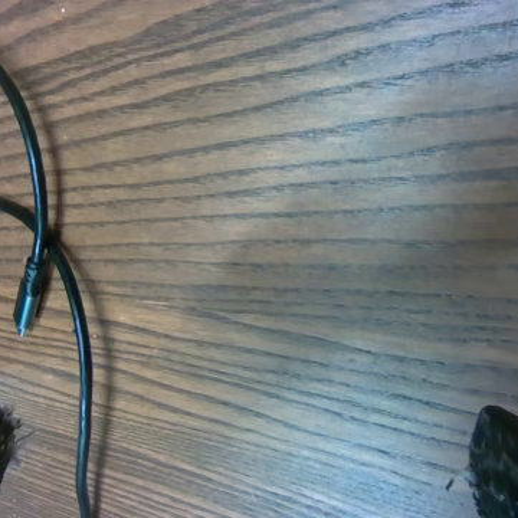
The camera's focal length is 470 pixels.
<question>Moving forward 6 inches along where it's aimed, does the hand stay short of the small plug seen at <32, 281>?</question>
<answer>No</answer>
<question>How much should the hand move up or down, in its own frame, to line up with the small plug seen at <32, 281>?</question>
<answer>Down by 0.8 inches</answer>
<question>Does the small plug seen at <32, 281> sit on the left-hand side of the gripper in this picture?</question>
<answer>Yes</answer>
